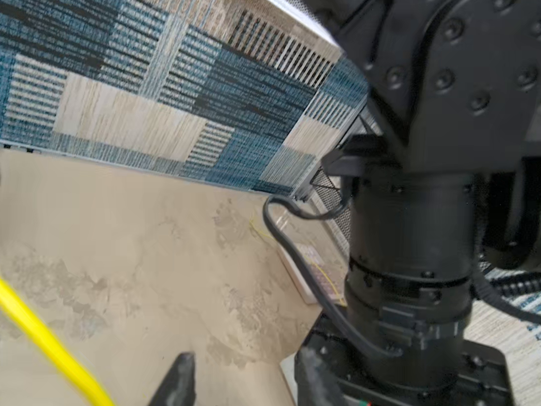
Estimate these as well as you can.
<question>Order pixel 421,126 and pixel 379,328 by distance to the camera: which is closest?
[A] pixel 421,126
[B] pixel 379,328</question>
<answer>A</answer>
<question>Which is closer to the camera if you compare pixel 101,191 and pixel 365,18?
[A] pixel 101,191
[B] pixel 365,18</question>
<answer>B</answer>
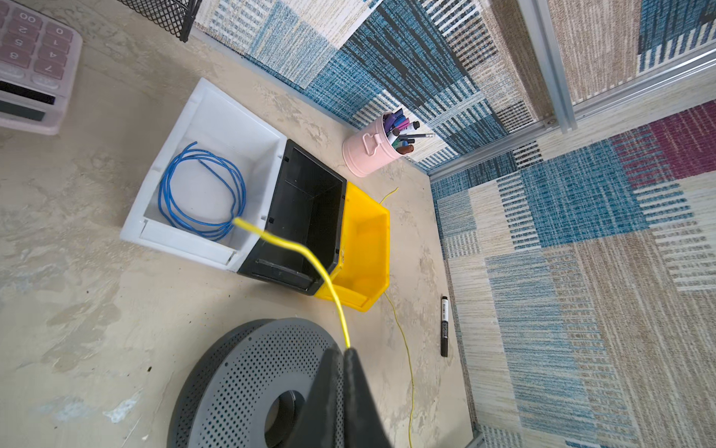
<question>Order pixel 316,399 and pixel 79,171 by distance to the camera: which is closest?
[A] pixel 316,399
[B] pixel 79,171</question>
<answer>A</answer>
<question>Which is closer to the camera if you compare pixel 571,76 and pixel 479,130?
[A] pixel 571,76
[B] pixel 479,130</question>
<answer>A</answer>
